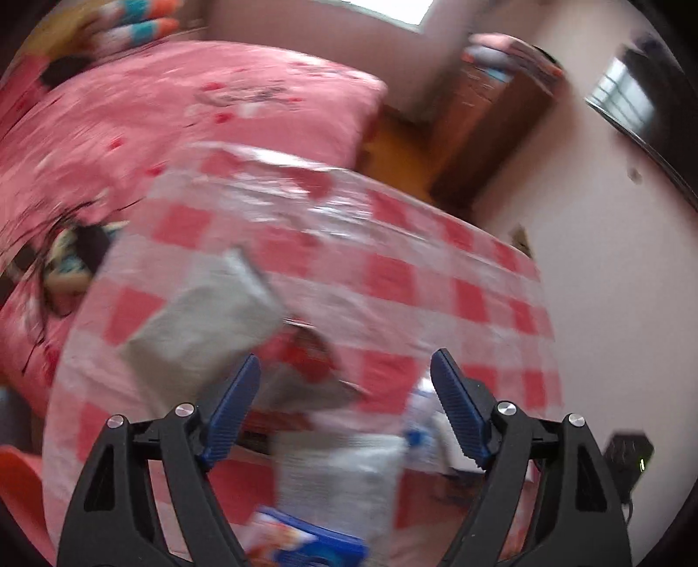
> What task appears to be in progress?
The gripper appears to be positioned to pick up or sort packets and wrappers lying on a table.
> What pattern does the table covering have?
A red-and-white checked pattern.
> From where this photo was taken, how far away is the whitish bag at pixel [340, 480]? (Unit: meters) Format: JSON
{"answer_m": 0.148}
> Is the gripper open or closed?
The gripper is open.
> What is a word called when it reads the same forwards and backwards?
Such a word is called a palindrome.
